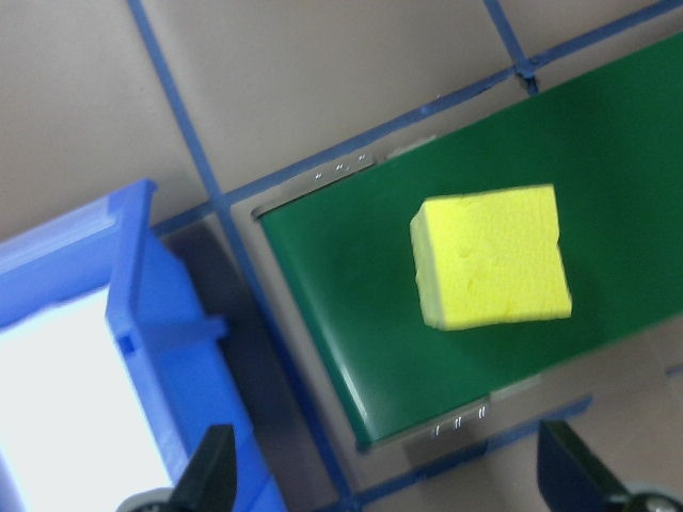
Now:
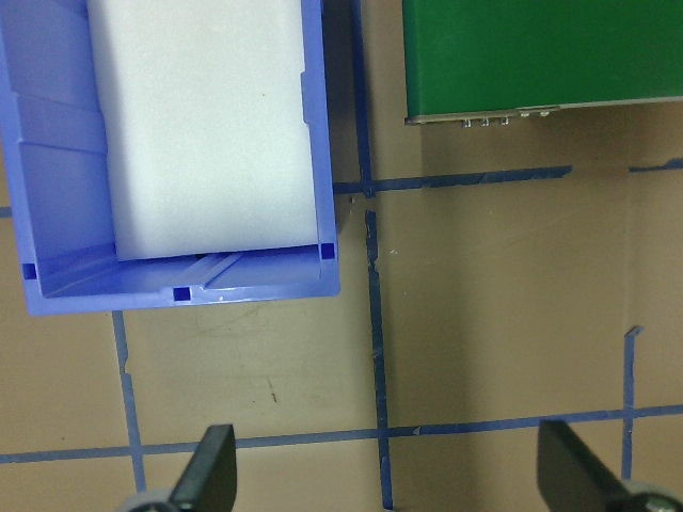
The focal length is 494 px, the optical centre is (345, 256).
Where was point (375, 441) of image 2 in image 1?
out of view
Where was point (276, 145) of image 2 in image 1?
out of view
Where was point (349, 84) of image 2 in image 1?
[287, 390]
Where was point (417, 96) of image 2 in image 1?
[358, 421]
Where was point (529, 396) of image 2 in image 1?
out of view
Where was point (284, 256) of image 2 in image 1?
out of view
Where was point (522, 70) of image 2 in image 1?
[474, 347]
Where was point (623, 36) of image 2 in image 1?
[583, 262]
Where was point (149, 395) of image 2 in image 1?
out of view
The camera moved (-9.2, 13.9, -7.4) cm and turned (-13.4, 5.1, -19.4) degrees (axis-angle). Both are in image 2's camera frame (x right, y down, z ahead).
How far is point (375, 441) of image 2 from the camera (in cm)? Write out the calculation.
Match in image 1: out of view, so can't triangulate
Depth by eye ≈ 48.5 cm
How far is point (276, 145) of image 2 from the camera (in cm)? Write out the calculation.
Match in image 1: out of view, so can't triangulate
Depth by eye ≈ 40.7 cm
